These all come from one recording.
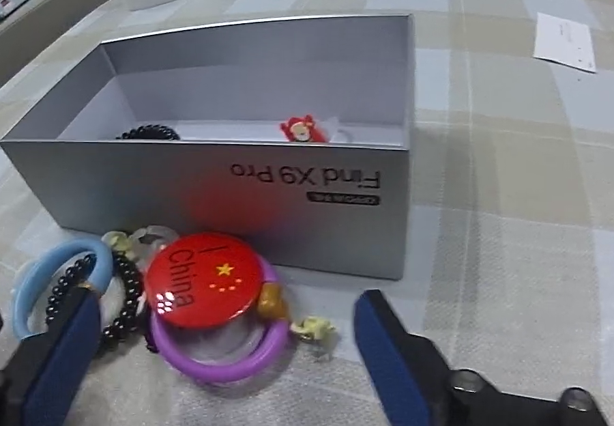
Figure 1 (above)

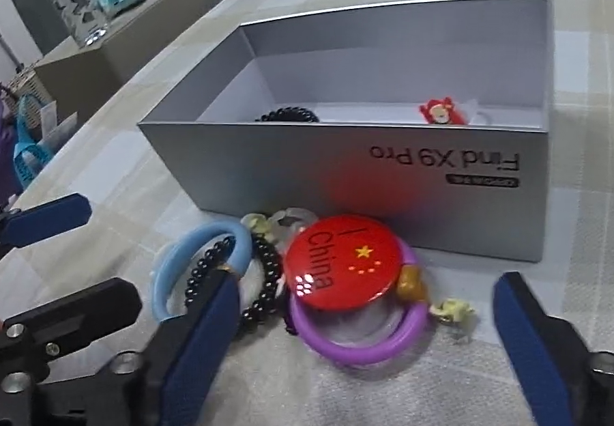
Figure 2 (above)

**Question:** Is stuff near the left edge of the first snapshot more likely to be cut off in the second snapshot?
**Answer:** no

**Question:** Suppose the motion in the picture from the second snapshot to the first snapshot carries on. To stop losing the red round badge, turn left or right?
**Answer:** left

